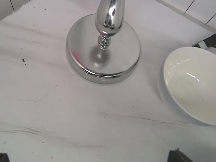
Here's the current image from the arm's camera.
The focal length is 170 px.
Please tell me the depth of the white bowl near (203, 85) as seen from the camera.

31.6 cm

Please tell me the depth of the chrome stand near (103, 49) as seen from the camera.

31.0 cm

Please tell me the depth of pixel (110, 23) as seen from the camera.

27.0 cm

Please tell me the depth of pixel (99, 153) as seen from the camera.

26.0 cm

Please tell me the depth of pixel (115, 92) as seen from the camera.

30.3 cm

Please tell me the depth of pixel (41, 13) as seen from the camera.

33.7 cm

